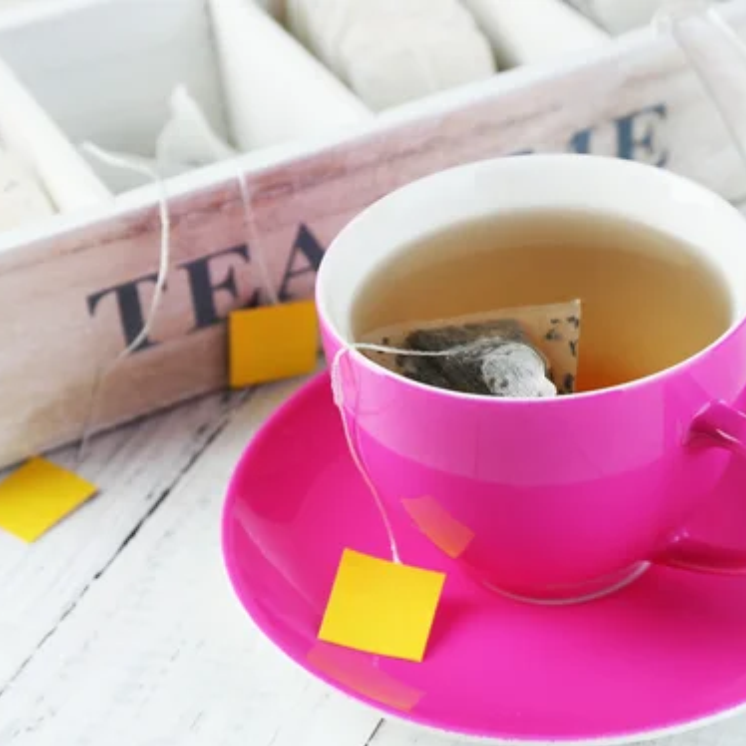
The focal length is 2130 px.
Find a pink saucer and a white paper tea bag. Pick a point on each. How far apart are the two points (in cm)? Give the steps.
Pink saucer: pixel (577, 645), depth ≈ 45.9 cm
White paper tea bag: pixel (487, 350), depth ≈ 46.5 cm
Gap across the image ≈ 6.7 cm
Depth gap = 46.5 - 45.9 = 0.6 cm
Straight-line distance = sqrt(gap across the image^2 + depth gap^2) = sqrt(6.7^2 + 0.6^2) = 6.7 cm
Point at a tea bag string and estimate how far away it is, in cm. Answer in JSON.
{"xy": [156, 290], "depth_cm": 52.9}
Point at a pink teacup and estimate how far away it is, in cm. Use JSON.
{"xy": [579, 443], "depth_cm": 42.9}
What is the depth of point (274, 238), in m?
0.542
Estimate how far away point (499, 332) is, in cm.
47.2
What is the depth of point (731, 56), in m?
0.542
